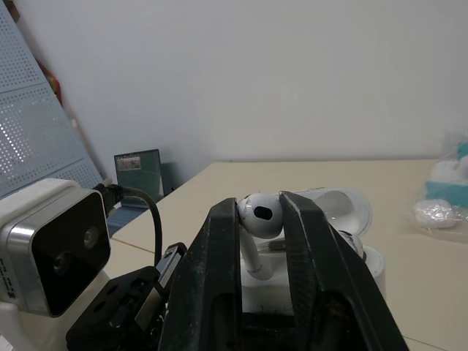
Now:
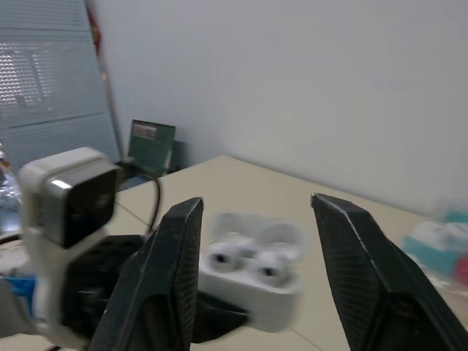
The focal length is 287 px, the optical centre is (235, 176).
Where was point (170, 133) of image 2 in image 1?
[154, 157]
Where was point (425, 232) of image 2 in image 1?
[444, 173]
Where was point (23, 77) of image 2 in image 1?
out of view
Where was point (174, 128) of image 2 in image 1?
[157, 151]
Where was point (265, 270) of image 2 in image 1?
moved
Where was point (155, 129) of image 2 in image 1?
[139, 158]
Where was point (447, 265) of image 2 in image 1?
out of view
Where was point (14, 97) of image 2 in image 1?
out of view
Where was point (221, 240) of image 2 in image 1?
moved
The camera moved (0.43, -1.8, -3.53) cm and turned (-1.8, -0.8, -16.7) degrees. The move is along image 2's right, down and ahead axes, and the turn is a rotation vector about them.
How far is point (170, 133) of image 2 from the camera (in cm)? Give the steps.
In image 1: (154, 157)
Lens distortion: small
Without the rotation = (154, 157) rotated by (1.8, 0.8, 16.7) degrees = (168, 126)
Disparity in y = 126 - 133 = -7 px, too small to triangulate
Depth by eye: about 103.5 cm
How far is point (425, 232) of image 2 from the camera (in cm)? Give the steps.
In image 1: (444, 173)
Lens distortion: small
Without the rotation = (444, 173) rotated by (1.8, 0.8, 16.7) degrees = (443, 225)
Disparity in x = 443 - 425 = 18 px
Pixels from centre = 443 - 235 = 208 px
Depth = (focal length * move right - pixels from centre * move ahead) / disparity = (287 * 0.43 - 208 * (-3.53)) / 18 = (123.41 - (-734.24)) / 18 = 857.65 / 18 = 47.6 cm
